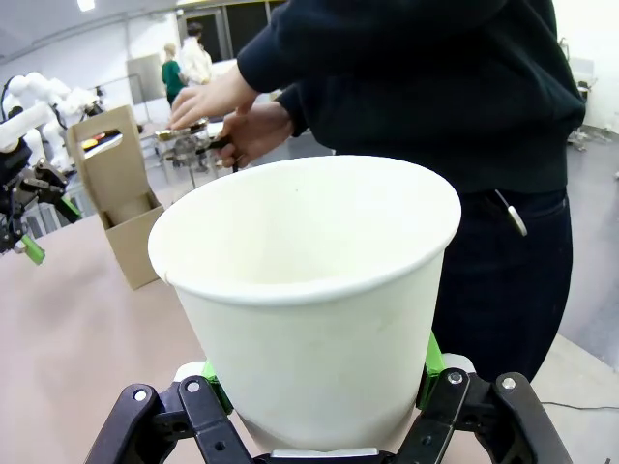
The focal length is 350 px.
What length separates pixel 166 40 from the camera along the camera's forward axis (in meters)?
4.843

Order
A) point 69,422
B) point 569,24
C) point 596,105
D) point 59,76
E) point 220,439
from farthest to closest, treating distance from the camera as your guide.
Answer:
point 59,76, point 596,105, point 569,24, point 69,422, point 220,439

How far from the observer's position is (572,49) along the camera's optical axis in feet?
10.963

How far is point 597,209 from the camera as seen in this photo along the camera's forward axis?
83.63 inches

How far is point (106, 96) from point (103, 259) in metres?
5.657

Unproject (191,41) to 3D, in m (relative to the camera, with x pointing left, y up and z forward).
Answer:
(1.356, 2.304, 3.463)

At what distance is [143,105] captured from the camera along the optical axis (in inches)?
200.86

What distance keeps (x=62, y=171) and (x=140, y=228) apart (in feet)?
7.998

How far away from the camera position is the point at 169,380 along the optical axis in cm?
28.7

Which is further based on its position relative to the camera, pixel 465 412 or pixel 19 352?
pixel 19 352

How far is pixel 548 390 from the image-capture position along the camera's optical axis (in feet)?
3.229

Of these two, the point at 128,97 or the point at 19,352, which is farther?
the point at 128,97

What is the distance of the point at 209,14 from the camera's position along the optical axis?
4925mm

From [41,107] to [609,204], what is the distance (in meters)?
3.371

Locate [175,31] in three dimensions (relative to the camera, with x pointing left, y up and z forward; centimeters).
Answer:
(222.6, 347.8, 484.3)

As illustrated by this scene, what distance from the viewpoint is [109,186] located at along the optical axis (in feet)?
1.446

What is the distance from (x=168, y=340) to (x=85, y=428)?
0.426 feet
